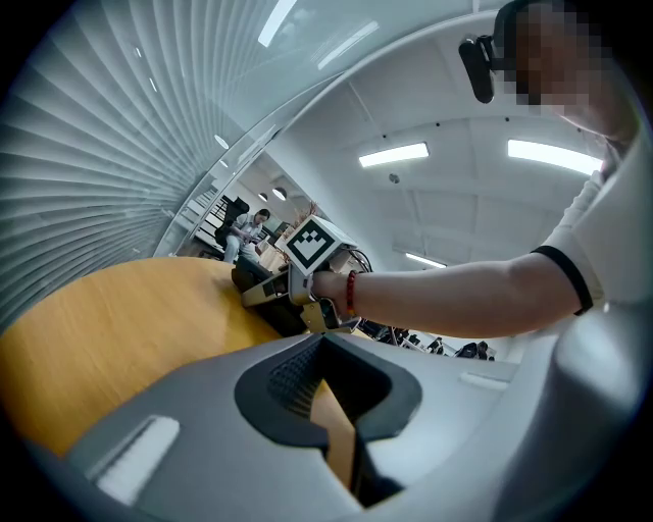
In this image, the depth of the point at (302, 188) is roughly 325.3 centimetres.
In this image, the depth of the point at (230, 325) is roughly 17.9 centimetres.
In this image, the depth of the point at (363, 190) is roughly 433.2 centimetres.
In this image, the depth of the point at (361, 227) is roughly 495.4 centimetres.
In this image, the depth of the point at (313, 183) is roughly 342.4 centimetres.
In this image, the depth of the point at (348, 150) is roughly 331.0 centimetres.
